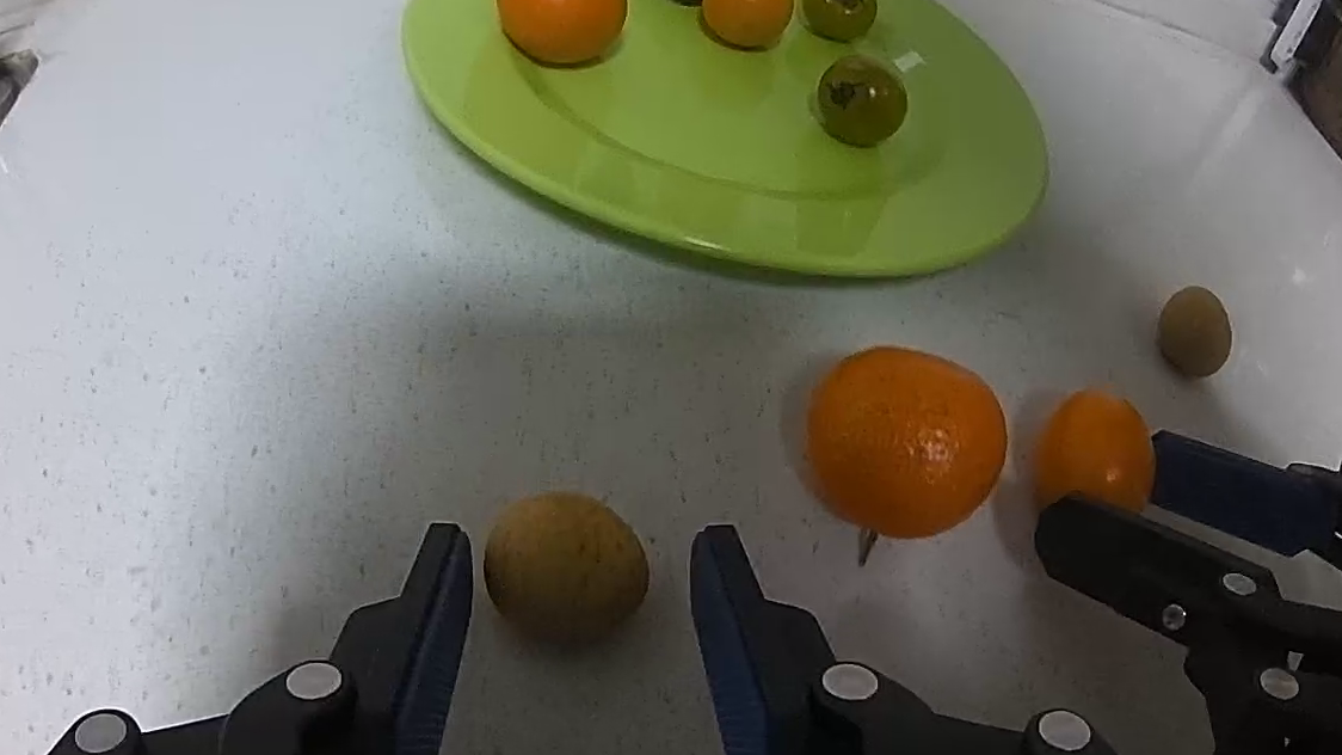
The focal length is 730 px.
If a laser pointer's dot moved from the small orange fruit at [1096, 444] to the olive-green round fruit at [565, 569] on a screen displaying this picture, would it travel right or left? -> left
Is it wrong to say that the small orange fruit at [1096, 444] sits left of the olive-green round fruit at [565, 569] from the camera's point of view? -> yes
